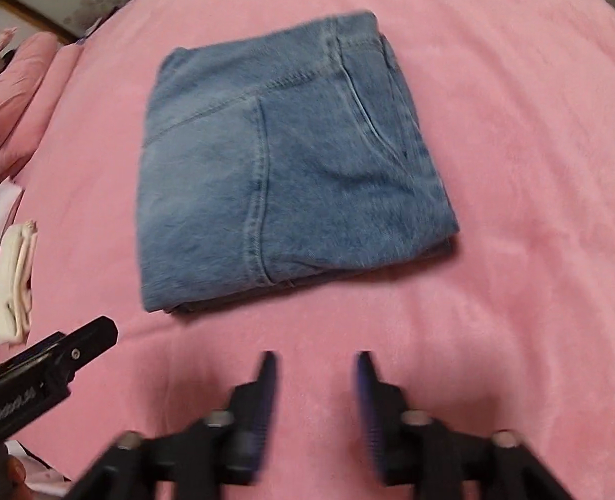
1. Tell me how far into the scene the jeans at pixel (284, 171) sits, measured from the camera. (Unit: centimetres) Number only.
20.8
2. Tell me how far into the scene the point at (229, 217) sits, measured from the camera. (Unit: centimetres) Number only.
22.2
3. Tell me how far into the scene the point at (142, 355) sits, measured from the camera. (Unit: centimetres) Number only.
26.7
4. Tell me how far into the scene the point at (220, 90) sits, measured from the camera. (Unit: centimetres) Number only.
26.4
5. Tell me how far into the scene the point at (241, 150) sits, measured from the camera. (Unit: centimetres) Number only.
23.2
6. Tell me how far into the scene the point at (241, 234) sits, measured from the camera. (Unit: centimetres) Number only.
21.3
